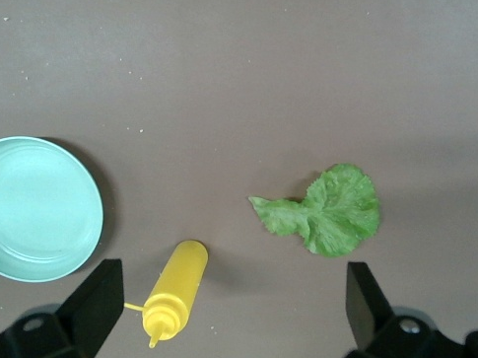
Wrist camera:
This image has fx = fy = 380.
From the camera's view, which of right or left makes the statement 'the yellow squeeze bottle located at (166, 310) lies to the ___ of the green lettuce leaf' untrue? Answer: right
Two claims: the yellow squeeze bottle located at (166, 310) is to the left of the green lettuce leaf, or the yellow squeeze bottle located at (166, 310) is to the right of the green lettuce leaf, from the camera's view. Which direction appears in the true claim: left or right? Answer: left
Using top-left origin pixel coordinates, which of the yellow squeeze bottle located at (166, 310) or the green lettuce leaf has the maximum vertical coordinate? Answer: the yellow squeeze bottle
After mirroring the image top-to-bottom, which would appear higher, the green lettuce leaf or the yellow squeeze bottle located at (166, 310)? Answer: the yellow squeeze bottle
